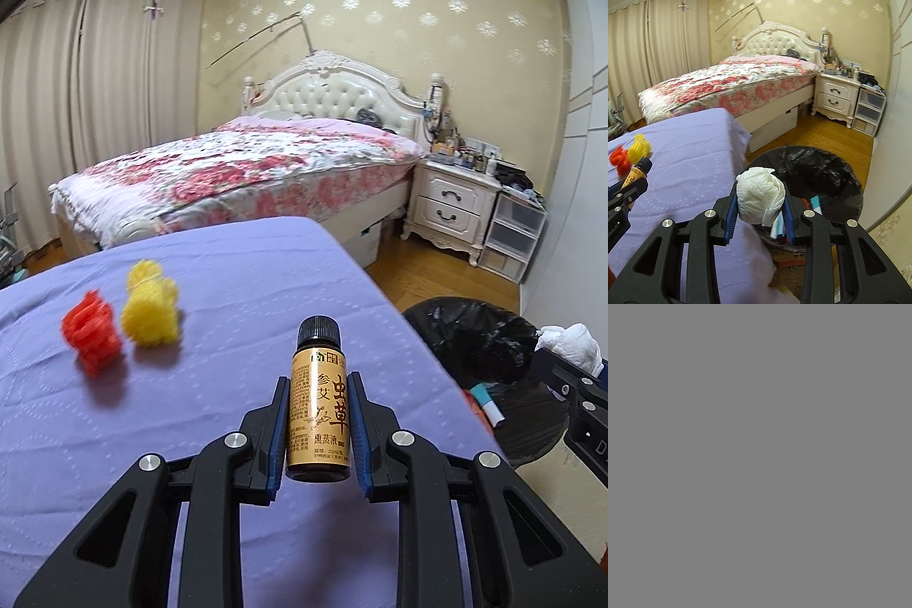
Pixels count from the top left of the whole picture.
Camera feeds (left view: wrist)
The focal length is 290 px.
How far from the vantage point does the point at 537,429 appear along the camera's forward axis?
9.64 inches

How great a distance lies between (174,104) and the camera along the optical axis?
2.21 m

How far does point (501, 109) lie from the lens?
4.076ft

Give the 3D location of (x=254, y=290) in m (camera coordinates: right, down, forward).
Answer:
(-0.048, -0.013, 0.276)

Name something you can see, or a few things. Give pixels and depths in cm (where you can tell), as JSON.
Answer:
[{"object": "white nightstand", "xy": [450, 206], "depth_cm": 148.1}, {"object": "red knobbly toy", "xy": [92, 334], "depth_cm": 16.3}, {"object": "purple-covered table", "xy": [81, 445]}, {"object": "bin", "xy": [483, 346], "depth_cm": 37.9}, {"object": "small brown bottle", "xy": [319, 407], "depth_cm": 9.6}, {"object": "floral cover", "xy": [239, 178], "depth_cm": 67.4}]

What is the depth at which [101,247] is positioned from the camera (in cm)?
47.5

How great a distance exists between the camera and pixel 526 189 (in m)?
1.18

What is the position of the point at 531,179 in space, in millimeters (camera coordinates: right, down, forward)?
(1527, -871, 1355)

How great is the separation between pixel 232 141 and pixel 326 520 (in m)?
1.67

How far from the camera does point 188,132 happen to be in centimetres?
254.4

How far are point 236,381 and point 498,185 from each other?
1.73 meters

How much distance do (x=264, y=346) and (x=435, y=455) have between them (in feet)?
0.56

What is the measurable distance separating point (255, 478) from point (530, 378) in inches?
17.45

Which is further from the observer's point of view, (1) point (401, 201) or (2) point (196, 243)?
(1) point (401, 201)

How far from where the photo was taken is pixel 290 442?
0.298ft

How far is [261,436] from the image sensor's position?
81 millimetres

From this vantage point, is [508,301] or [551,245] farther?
[508,301]

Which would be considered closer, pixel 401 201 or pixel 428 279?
pixel 428 279
